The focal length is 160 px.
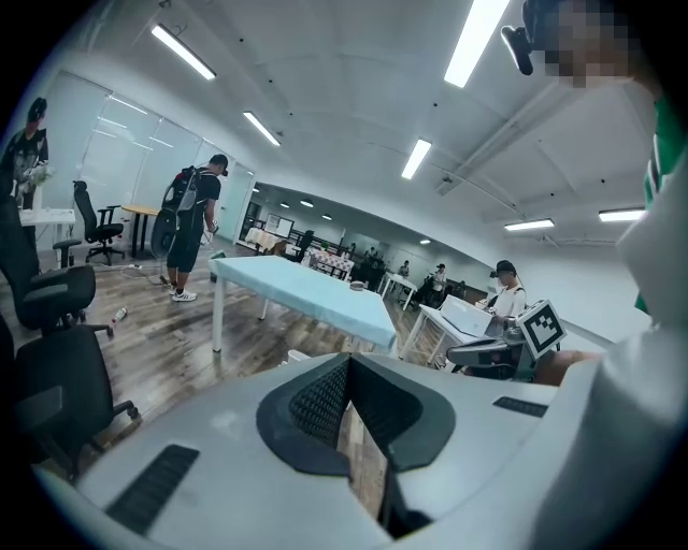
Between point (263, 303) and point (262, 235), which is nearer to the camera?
point (263, 303)

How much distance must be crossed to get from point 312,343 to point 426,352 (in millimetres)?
1794

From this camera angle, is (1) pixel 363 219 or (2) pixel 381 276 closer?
(2) pixel 381 276

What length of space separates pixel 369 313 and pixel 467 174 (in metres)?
3.617

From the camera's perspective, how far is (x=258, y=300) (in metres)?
2.066

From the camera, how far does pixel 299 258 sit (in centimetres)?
363.7

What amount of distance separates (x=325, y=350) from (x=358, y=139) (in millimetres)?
4159

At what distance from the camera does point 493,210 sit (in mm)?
3123

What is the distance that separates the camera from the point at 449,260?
477.3 cm

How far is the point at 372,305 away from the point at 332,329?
1101 mm

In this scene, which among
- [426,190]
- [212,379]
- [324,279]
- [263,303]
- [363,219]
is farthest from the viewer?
[363,219]

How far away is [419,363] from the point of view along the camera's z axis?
192.6cm

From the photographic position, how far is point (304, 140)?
344.3 cm

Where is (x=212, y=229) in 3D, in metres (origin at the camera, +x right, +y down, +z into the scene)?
(-1.456, -0.499, 1.415)

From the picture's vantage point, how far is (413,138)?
2420 mm

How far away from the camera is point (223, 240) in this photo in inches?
168.37

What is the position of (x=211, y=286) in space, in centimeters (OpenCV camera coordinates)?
(-187.0, 14.7, 184.0)
